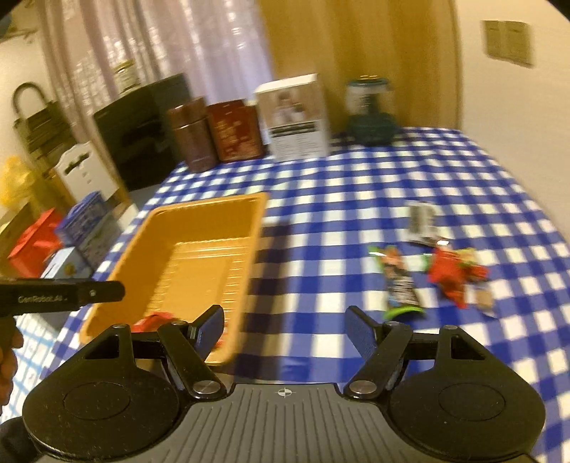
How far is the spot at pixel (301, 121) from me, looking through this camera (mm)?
roughly 540 mm
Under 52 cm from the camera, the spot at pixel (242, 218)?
yes
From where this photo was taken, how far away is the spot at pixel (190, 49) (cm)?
roughly 118.6 cm
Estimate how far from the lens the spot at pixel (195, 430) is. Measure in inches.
roughly 1.6 in
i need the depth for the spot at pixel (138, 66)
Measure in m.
roughly 1.198 m
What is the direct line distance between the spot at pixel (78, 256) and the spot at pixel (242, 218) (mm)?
roughly 725 mm
